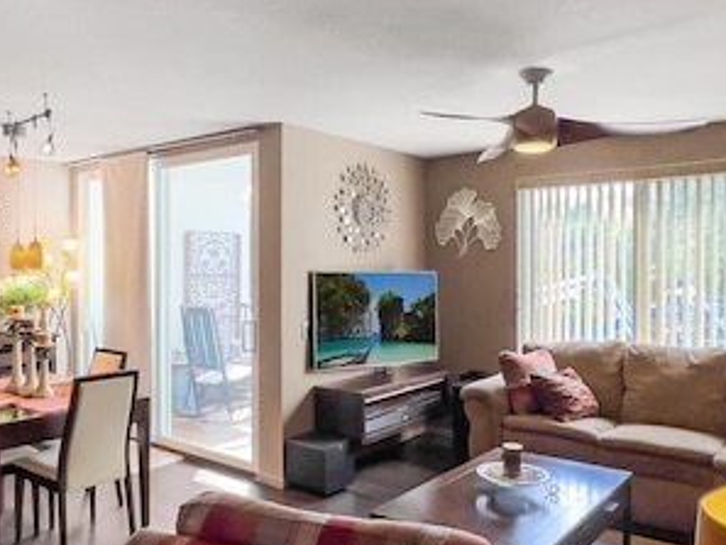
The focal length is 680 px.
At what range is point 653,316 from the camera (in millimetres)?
5041

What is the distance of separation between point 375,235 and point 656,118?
210 centimetres

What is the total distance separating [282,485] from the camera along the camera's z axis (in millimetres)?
4490

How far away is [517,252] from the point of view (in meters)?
5.65

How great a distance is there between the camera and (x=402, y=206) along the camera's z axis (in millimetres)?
5888

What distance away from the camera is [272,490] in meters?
4.44

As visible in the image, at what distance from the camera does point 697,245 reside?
4.92 meters

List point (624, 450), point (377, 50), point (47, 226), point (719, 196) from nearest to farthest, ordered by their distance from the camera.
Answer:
1. point (377, 50)
2. point (624, 450)
3. point (719, 196)
4. point (47, 226)

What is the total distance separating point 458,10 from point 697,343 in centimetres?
325

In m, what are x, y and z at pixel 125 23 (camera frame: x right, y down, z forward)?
(-0.96, -1.00, 2.73)

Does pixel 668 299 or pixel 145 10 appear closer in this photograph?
pixel 145 10

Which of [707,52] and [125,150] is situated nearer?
[707,52]

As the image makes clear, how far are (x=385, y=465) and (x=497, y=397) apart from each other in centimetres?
105

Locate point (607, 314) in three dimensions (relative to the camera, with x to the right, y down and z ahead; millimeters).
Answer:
(1793, 328, 5266)

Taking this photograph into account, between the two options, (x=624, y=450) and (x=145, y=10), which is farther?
(x=624, y=450)

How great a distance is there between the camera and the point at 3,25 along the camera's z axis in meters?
2.71

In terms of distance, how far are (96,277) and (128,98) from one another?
98.2 inches

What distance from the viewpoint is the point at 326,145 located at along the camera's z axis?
16.3 feet

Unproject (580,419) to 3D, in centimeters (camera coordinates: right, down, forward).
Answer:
(136, 95, 444)

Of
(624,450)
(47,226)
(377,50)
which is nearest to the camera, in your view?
(377,50)

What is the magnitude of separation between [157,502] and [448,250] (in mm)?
3242

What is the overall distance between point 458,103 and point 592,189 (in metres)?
1.65

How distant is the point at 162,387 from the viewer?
17.5ft
